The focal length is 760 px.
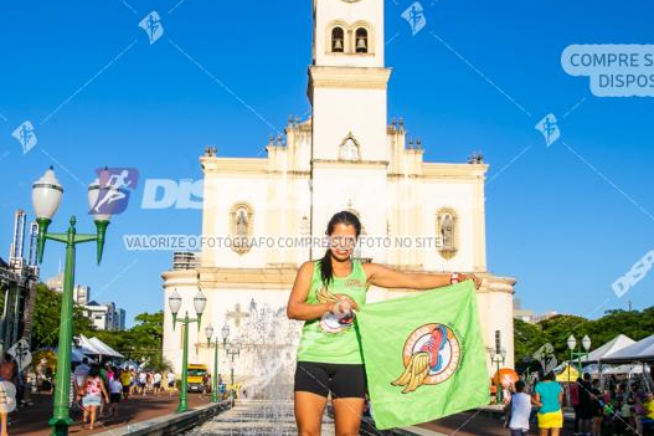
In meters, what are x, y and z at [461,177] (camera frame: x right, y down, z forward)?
(9.23, -2.82, 53.06)

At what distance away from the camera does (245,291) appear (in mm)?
48372

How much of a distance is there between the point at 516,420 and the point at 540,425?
2.14ft

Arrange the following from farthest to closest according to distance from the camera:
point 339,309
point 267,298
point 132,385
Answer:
point 267,298 > point 132,385 > point 339,309

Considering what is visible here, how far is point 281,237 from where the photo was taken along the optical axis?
4890 centimetres

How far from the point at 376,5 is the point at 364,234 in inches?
527

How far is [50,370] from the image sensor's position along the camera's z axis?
41777 mm

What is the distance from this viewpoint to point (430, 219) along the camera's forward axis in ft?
171

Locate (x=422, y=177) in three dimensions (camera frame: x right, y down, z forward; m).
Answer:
(6.52, -2.80, 52.54)

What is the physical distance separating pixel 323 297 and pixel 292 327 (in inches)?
1365

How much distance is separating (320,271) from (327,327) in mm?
357

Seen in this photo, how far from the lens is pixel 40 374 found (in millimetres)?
40276

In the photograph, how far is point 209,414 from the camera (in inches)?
902

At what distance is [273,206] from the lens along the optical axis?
169 feet

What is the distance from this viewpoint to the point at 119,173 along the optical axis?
1124cm

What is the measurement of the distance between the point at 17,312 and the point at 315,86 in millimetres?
20734

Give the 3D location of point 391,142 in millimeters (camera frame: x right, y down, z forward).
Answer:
(4412, -5210, 52655)

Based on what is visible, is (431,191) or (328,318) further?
(431,191)

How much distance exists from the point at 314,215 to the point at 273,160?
398 inches

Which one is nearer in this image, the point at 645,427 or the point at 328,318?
the point at 328,318

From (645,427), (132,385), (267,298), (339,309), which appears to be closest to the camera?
(339,309)

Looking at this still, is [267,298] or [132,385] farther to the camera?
[267,298]

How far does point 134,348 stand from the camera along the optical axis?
7512 centimetres
